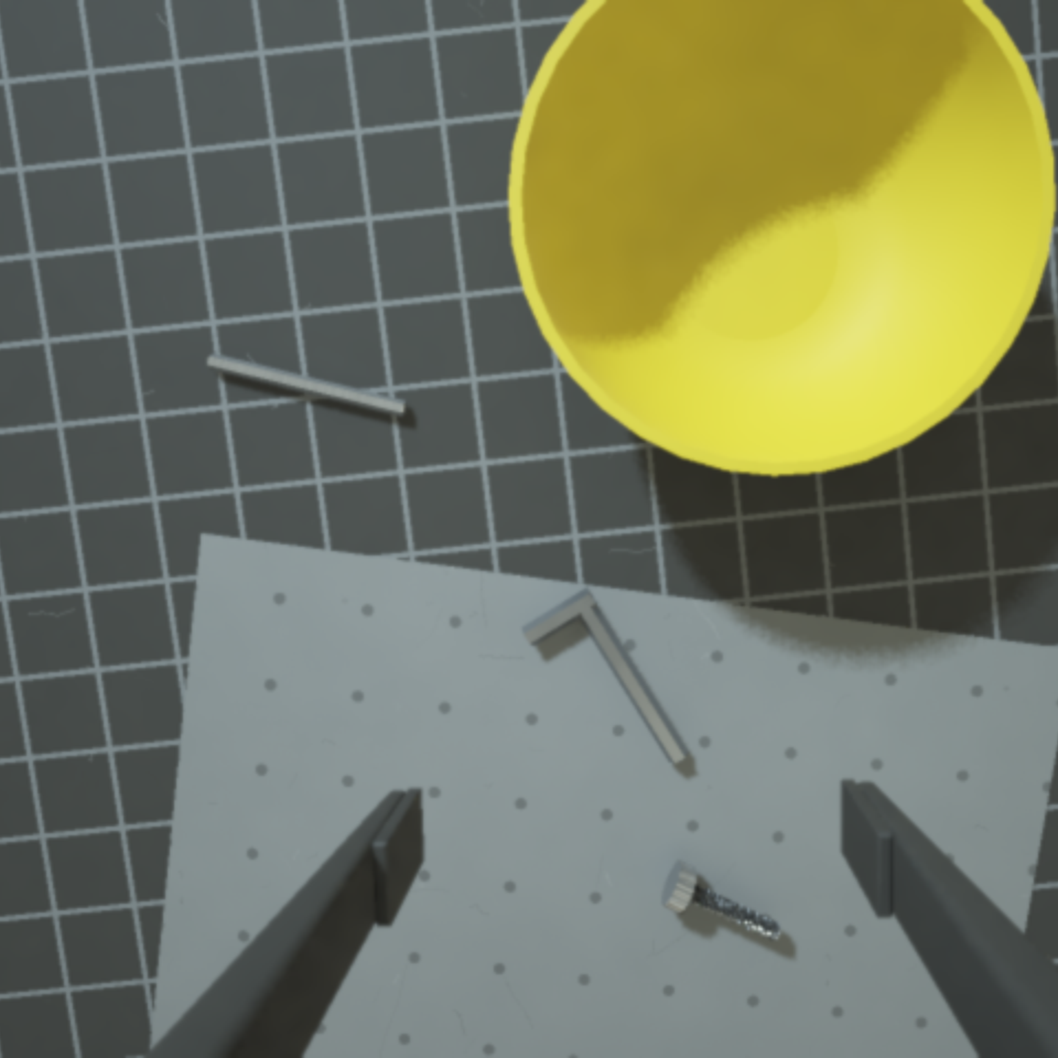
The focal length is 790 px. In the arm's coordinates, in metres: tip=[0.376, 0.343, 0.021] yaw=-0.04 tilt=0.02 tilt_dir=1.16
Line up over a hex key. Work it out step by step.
Hex key: at (616, 662)
Where the gripper would land: (626, 674)
Error right in the picture ≈ -0.003 m
Error up in the picture ≈ 0.004 m
Picture right, in the arm's axes = (cos(yaw), sin(yaw)) = (cos(-0.04), sin(-0.04)) = (0.999, -0.040)
Picture up, in the arm's axes = (-sin(yaw), cos(yaw)) = (0.040, 0.999)
Move = error right × picture right + error up × picture up = -0.003 × (0.999, -0.040) + 0.004 × (0.040, 0.999) = (-0.003, 0.004) m
New position = tip + move = (0.376, 0.343) + (-0.003, 0.004) = (0.373, 0.347) m
Distance to move = √((-0.003)² + 0.004²) = 0.005 m
Lined up before moving (within 0.02 m)? 0.005 < 0.02, so yes
